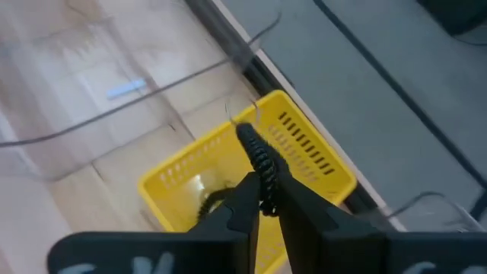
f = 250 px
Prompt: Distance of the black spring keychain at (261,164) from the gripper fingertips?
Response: ~0.3 inches.

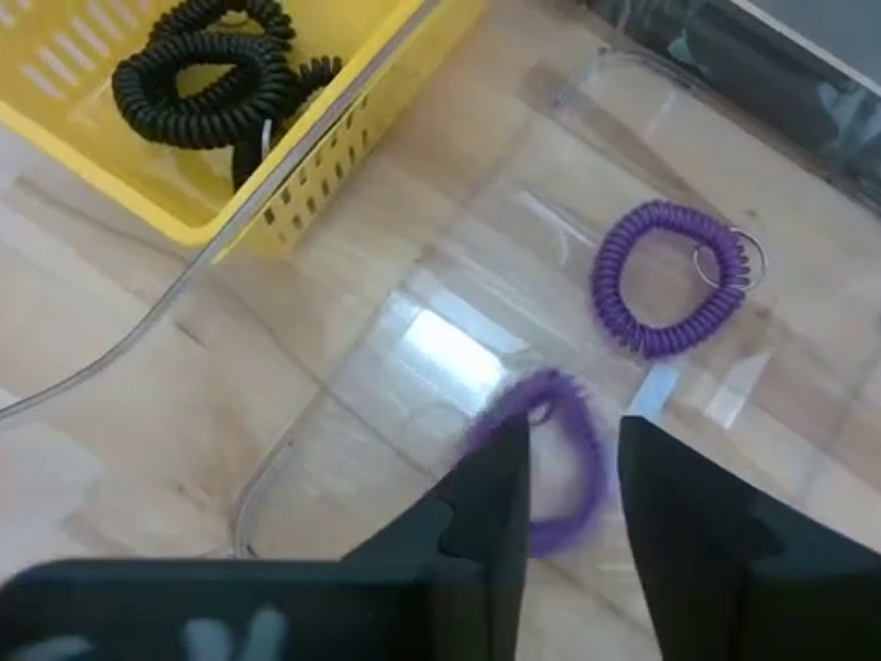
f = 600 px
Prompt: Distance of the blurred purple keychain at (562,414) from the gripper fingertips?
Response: ~3.1 inches.

